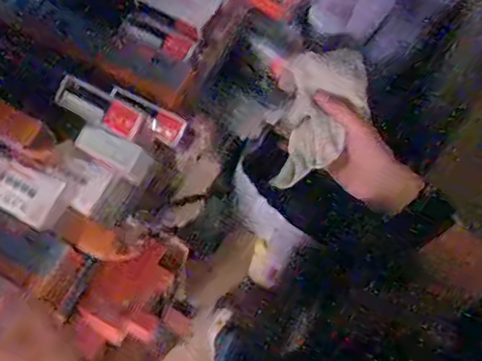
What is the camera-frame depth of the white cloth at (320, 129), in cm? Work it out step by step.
Opposite edges: (305, 52), (292, 186)
Real span across the view ≈ 13.0 cm
Apparent span = √((305 − 292)² + (186 − 52)²) = 135 px
Focal length ≈ 520 px
Depth = focal length × real span ÷ apparent span = 520 × 13.0 ÷ 135 = 50.1 cm
